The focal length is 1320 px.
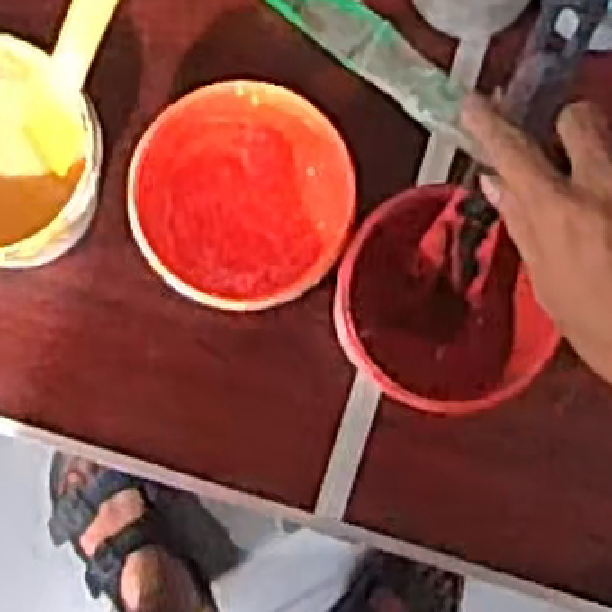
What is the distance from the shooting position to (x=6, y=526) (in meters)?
1.467

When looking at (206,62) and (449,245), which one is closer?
(449,245)

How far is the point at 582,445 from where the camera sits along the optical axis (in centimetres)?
86.0

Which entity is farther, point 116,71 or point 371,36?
point 116,71

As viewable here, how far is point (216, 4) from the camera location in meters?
0.886

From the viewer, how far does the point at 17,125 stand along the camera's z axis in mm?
828

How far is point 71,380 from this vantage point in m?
0.844

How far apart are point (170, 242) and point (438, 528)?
25.3 cm

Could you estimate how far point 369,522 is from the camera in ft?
2.795

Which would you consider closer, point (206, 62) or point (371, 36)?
point (371, 36)

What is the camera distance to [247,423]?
85.0 centimetres

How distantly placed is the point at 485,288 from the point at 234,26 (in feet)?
0.816

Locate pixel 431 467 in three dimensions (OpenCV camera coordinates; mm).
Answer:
(81, 105, 860)

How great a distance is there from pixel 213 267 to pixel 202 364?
6.7 cm

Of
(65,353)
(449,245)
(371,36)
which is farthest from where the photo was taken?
(65,353)

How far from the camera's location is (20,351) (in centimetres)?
84.5

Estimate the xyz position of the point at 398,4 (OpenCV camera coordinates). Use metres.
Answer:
(0.061, -0.200, 0.886)

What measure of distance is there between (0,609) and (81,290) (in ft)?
2.401

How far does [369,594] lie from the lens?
1.459 meters

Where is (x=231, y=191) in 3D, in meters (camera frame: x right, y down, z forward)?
(-0.047, -0.071, 0.824)

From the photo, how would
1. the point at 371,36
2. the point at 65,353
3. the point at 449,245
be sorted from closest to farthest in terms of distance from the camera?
the point at 371,36, the point at 449,245, the point at 65,353

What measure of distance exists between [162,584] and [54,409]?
0.614 meters

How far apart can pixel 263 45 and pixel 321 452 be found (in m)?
0.273
